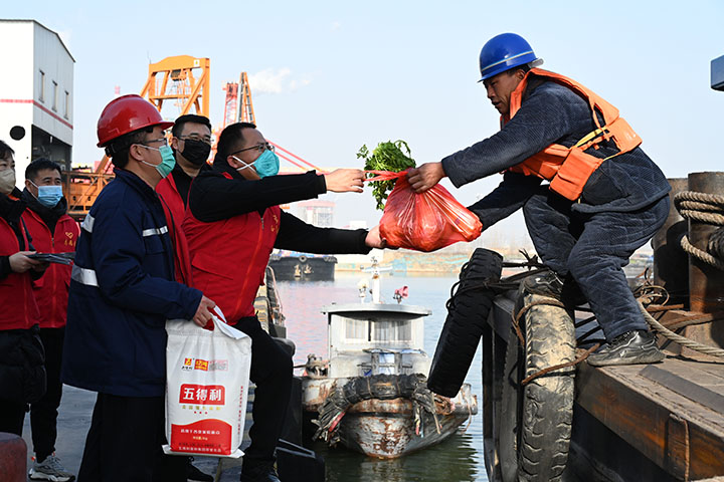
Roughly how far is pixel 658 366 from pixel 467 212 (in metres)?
1.30

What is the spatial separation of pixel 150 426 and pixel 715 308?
245 centimetres

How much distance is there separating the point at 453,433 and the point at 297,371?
15.3 feet

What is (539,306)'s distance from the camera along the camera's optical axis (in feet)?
10.6

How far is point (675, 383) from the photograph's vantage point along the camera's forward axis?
238 centimetres

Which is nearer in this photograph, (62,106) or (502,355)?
(502,355)

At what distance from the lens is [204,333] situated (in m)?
2.88

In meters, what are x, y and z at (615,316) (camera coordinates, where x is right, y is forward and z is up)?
(0.99, 2.89, -0.30)

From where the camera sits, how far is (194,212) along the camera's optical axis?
3.54 meters

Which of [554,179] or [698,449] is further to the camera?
[554,179]

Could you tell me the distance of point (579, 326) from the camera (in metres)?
3.80

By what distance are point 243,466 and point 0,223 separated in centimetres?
189

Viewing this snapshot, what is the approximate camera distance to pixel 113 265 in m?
2.82

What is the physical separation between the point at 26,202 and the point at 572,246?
10.5 feet

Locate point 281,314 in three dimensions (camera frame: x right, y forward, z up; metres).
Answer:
(-2.31, 21.03, -2.11)

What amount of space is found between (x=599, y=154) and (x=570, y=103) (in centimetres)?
25

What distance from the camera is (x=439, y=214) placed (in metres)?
3.68

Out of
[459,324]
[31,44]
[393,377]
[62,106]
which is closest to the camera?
[459,324]

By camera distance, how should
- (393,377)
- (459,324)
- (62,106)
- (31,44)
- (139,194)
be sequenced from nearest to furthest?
(139,194), (459,324), (393,377), (31,44), (62,106)

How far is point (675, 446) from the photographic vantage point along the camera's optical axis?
2002mm

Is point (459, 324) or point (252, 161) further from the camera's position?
point (459, 324)

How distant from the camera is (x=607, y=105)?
3162 millimetres

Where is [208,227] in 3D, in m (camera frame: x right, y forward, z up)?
(-0.74, 3.54, 0.07)
